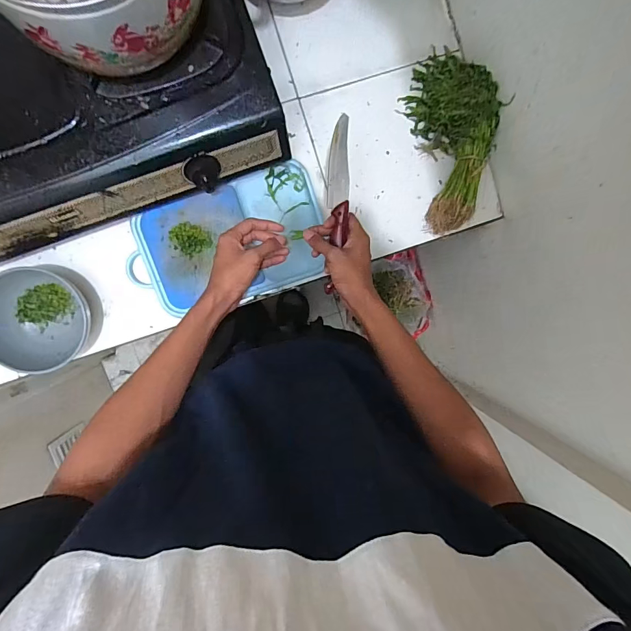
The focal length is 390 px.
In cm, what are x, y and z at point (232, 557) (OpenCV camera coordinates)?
(-4.7, 13.5, 21.7)

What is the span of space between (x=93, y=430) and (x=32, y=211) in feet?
1.18

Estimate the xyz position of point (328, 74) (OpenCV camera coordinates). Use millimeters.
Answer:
(22, -401, 647)

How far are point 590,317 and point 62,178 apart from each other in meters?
0.78

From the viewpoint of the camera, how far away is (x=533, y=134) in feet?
1.90

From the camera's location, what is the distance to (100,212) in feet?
1.92

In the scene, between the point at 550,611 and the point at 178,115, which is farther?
the point at 178,115

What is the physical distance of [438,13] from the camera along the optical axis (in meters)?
0.66

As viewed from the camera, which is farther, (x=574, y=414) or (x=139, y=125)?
(x=574, y=414)

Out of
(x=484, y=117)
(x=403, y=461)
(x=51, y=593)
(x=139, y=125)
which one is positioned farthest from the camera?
(x=484, y=117)

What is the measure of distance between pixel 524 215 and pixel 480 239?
0.480 ft

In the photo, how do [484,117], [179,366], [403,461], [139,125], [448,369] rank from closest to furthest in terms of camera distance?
[403,461] < [179,366] < [139,125] < [484,117] < [448,369]

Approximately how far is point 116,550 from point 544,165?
680 mm

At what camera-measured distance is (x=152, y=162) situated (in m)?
0.55

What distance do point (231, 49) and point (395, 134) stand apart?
0.975 feet

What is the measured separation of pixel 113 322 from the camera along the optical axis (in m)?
0.67

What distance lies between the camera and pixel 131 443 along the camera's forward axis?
0.38 metres

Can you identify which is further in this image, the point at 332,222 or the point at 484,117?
the point at 484,117

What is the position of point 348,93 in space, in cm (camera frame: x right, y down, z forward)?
(5.5, -37.2, 65.2)

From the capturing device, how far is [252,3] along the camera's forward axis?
2.061 ft

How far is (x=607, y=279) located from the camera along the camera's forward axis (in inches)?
20.72

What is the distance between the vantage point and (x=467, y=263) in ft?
2.87

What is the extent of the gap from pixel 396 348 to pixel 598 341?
12.99 inches
